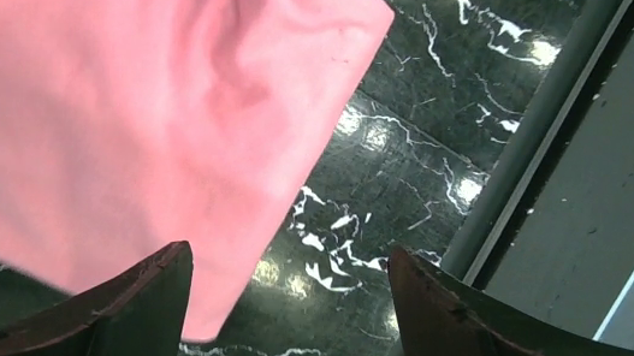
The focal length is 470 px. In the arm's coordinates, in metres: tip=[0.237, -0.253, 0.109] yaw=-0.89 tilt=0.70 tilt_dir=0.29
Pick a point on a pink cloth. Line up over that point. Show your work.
Pink cloth: at (135, 76)
Spot straight below the gripper: (247, 210)
Gap right in the image ≈ -0.044 m
Gap up in the image ≈ 0.056 m
Image right, in the arm's axes = (cos(yaw), sin(yaw)) = (cos(-0.89), sin(-0.89)) = (0.629, -0.777)
Image up, in the arm's axes = (-sin(yaw), cos(yaw)) = (0.777, 0.629)
Move = gap right * image right + gap up * image up = -0.044 * (0.629, -0.777) + 0.056 * (0.777, 0.629) = (0.016, 0.069) m
Target = tip + move = (0.237, -0.253) + (0.016, 0.069) = (0.253, -0.184) m
Distance to move = sqrt(0.016^2 + 0.069^2) = 0.071 m
Lined up already (within 0.02 m)? 0.071 >= 0.02, so no
